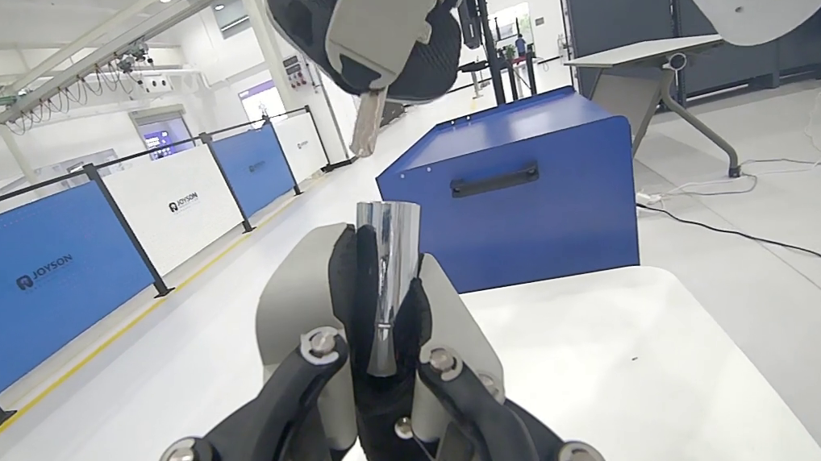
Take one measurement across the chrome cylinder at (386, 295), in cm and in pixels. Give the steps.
Physical size ≈ 5.1 cm
Endpoints: (386, 376), (388, 202)
Size in pixels = √((388 - 386)² + (376 - 202)²) = 174 px
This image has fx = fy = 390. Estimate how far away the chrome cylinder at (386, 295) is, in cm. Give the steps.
Distance = focal length · physical size / size in pixels = 390 · 5.1 / 174 = 11.4 cm
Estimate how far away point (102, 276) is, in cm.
296.2
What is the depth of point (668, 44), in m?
2.040
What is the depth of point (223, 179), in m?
4.337
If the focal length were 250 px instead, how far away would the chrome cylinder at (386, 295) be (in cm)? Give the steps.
Distance = focal length · physical size / size in pixels = 250 · 5.1 / 174 = 7.3 cm
